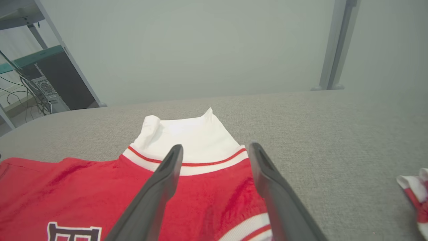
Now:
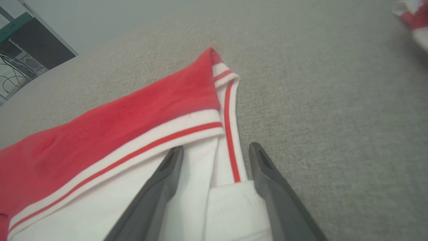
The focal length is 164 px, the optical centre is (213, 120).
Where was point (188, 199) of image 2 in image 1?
out of view
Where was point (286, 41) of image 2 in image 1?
[309, 188]
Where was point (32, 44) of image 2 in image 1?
[55, 72]
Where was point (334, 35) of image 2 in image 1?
[351, 196]
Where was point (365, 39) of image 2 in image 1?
[377, 210]
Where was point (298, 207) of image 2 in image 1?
on the gripper
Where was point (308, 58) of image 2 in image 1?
[329, 218]
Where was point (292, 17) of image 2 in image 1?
[312, 158]
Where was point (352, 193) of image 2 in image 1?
out of view
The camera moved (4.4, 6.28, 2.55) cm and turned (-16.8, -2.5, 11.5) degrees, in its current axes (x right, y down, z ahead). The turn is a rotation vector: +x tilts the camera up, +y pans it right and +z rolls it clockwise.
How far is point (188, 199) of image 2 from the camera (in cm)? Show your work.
Same point in image 1: out of view, so can't triangulate
Depth: about 8.4 cm
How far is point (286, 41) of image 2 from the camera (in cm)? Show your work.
Same point in image 1: (309, 188)
Lens distortion: small
With the camera's turn undone = (309, 188) rotated by (16.8, 2.5, -11.5) degrees = (320, 118)
Parallax in y = 118 - 41 = 77 px
Pixels from centre = 118 - 120 = -2 px
Depth = (focal length * move down - pixels from centre * move ahead) / parallax = (164 * 6.28 - (-2) * 2.55) / 77 = (1029.92 - (-5.1)) / 77 = 1035.02 / 77 = 13.4 cm
